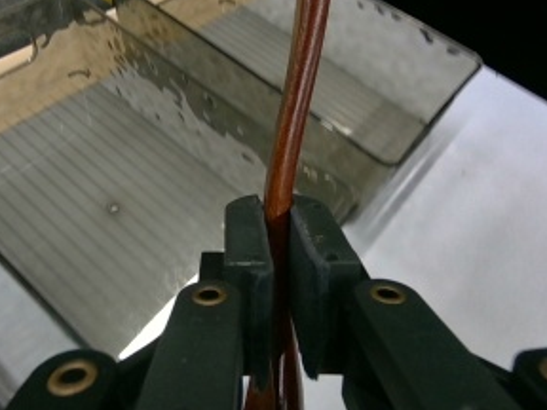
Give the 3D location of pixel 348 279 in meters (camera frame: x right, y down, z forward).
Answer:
(0.013, 0.013, 0.076)

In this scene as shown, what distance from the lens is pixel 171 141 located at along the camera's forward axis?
32.2cm

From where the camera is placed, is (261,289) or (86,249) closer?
(261,289)

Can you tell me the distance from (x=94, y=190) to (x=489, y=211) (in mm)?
313

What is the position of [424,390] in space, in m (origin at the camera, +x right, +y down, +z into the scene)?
(0.018, 0.022, 0.051)

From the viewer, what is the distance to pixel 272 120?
0.282m

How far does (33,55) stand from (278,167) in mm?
288

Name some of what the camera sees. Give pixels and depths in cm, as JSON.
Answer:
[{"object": "brown wooden spoon", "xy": [291, 124], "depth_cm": 9.3}]

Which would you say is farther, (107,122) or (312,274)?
(107,122)

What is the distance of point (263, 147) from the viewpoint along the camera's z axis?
25.8 centimetres

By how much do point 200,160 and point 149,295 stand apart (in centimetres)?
11.3

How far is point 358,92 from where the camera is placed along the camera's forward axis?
39.8 centimetres

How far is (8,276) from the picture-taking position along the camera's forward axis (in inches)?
9.52

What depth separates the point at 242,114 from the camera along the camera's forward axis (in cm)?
25.1

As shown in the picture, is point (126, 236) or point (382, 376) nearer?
point (382, 376)

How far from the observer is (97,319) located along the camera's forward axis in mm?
240

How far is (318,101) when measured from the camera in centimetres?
38.0

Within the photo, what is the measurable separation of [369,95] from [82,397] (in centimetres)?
38.7
